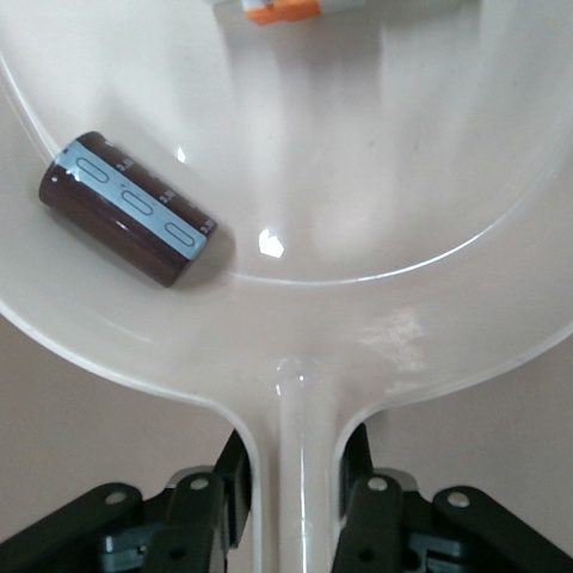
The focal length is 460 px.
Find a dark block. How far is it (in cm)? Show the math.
Position in the image: (128, 222)
Edge pixels: (101, 242), (150, 172)
Apparent size = √((150 − 101)² + (242 − 172)²) = 85 px
Actual size ≈ 3.1 cm
Distance from the camera = focal length × actual size / apparent size = 460 × 3.1 / 85 = 16.8 cm
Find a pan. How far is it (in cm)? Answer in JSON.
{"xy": [421, 180], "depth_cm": 18.0}
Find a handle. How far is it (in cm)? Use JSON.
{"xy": [300, 454], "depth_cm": 13.9}
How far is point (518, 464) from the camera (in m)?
0.234
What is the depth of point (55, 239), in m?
0.154
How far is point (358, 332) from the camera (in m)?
0.168
